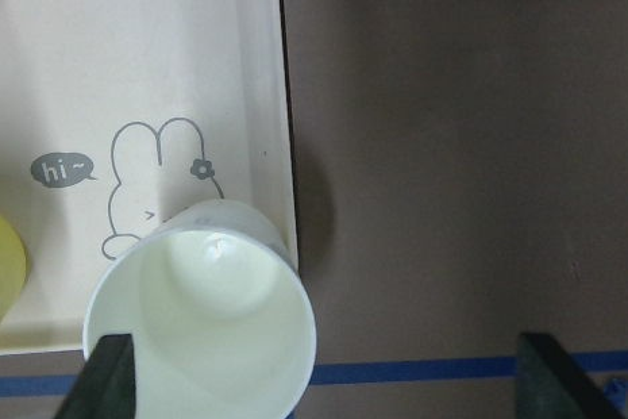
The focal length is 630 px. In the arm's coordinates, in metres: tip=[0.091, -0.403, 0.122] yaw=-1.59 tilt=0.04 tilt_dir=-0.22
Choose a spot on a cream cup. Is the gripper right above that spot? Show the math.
Cream cup: at (201, 329)
Going straight down, the gripper lands at: (309, 225)
Gap right in the picture: about -0.050 m
Gap up in the picture: about -0.043 m
Picture right, in the arm's axes = (cos(yaw), sin(yaw)) = (cos(-1.59), sin(-1.59)) = (-0.019, -1.000)
Picture up, in the arm's axes = (-sin(yaw), cos(yaw)) = (1.000, -0.019)
Move = gap right * picture right + gap up * picture up = -0.050 * (-0.019, -1.000) + (-0.043) * (1.000, -0.019) = (-0.042, 0.051) m
New position = tip + move = (0.091, -0.403) + (-0.042, 0.051) = (0.049, -0.352) m
Length of the move = sqrt((-0.042)^2 + 0.051^2) = 0.066 m
Lined up (within 0.02 m)? 0.066 >= 0.02, so no
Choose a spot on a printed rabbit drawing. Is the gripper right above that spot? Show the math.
Printed rabbit drawing: at (155, 166)
Going straight down, the gripper lands at: (309, 225)
Gap right in the picture: about -0.070 m
Gap up in the picture: about 0.030 m
Picture right, in the arm's axes = (cos(yaw), sin(yaw)) = (cos(-1.59), sin(-1.59)) = (-0.019, -1.000)
Picture up, in the arm's axes = (-sin(yaw), cos(yaw)) = (1.000, -0.019)
Move = gap right * picture right + gap up * picture up = -0.070 * (-0.019, -1.000) + 0.030 * (1.000, -0.019) = (0.031, 0.069) m
New position = tip + move = (0.091, -0.403) + (0.031, 0.069) = (0.122, -0.334) m
Length of the move = sqrt(0.031^2 + 0.069^2) = 0.076 m
Lined up (within 0.02 m)? 0.076 >= 0.02, so no
